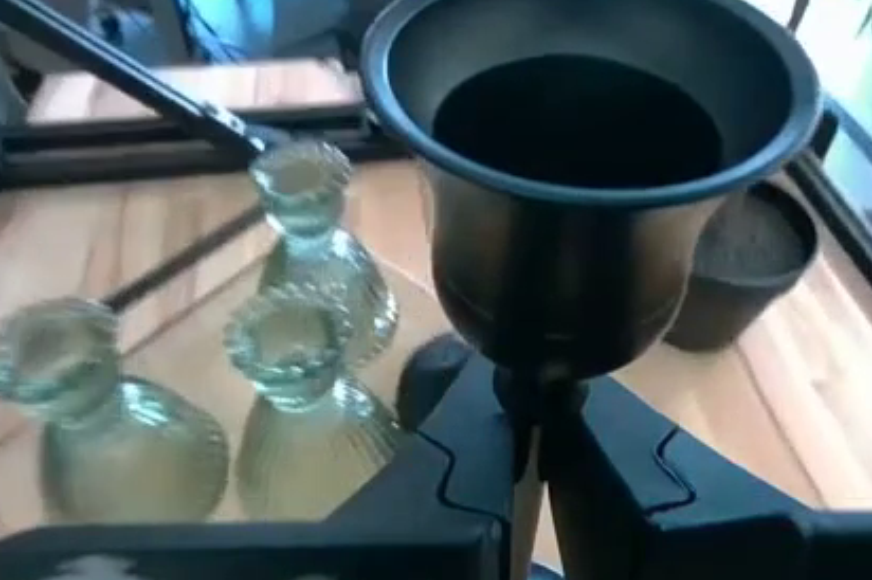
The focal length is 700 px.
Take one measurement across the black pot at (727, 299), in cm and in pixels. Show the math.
True span ≈ 13.1 cm
Edges: (679, 345), (795, 200)
Apparent span = √((795 - 679)² + (345 - 200)²) = 186 px
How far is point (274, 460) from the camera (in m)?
0.252
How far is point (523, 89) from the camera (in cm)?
9.1
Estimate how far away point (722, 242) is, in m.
0.469
